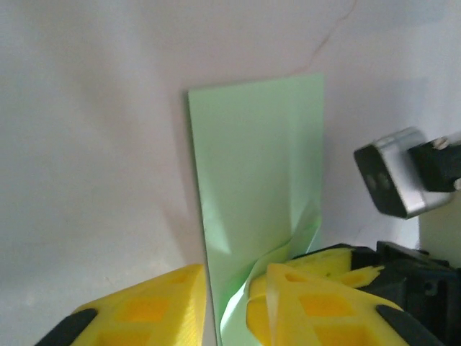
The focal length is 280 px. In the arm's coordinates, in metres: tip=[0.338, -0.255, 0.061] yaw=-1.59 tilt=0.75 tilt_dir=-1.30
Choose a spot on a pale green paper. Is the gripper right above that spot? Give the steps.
Pale green paper: at (258, 131)
Spot straight below the gripper: (171, 235)
Error right in the picture ≈ 0.052 m
Error up in the picture ≈ 0.041 m
Picture right, in the arm's axes = (cos(yaw), sin(yaw)) = (cos(-1.59), sin(-1.59)) = (-0.019, -1.000)
Picture up, in the arm's axes = (-sin(yaw), cos(yaw)) = (1.000, -0.019)
Move = error right × picture right + error up × picture up = 0.052 × (-0.019, -1.000) + 0.041 × (1.000, -0.019) = (0.040, -0.053) m
New position = tip + move = (0.338, -0.255) + (0.040, -0.053) = (0.378, -0.308) m
Distance to move = √(0.040² + (-0.053)²) = 0.066 m
Lined up (within 0.02 m)? 0.066 ≥ 0.02, so no
